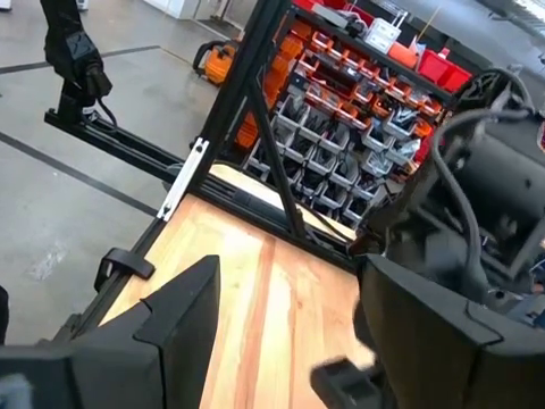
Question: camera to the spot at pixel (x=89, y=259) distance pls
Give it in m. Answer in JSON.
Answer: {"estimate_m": 1.591}

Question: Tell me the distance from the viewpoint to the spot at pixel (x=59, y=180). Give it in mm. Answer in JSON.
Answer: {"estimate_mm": 1918}

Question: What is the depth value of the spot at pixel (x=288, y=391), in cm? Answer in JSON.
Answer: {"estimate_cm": 43.9}

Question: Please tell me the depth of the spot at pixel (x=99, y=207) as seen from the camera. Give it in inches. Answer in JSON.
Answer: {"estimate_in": 74.5}

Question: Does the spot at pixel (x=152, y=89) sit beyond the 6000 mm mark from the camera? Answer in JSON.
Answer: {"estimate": false}

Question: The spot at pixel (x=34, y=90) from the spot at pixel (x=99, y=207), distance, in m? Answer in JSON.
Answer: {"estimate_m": 1.321}

